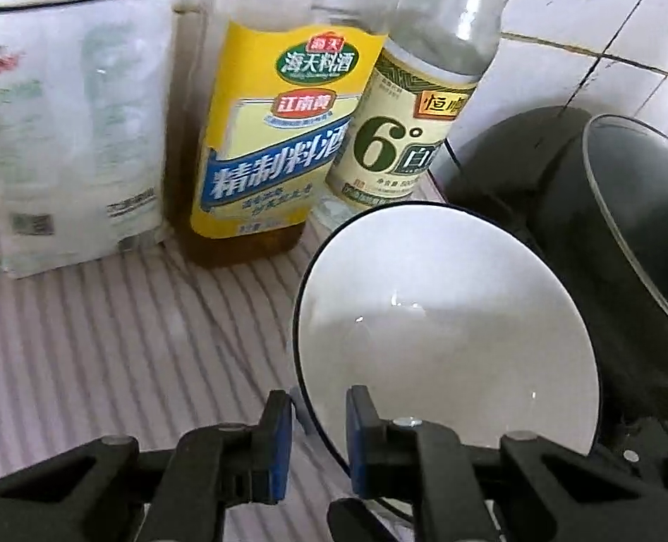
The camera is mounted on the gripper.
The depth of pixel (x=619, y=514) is 6.3 cm.
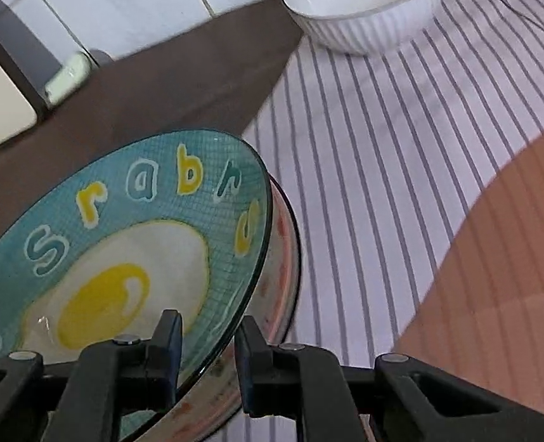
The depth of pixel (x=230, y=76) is 38.0 cm.
